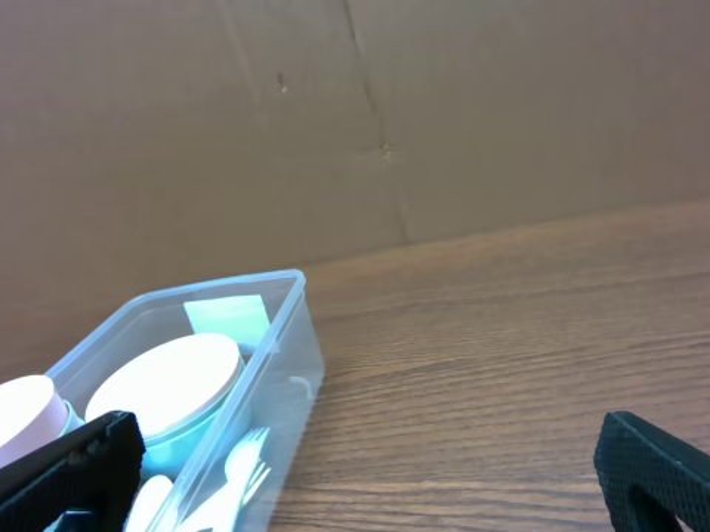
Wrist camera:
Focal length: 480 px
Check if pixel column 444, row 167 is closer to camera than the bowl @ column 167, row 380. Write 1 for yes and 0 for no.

0

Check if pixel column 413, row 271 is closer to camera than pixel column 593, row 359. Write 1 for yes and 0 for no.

0

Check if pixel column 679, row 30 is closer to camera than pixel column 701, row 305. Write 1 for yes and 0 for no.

0

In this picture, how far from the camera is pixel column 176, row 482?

23.6 cm

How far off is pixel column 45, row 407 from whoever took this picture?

27.1 cm

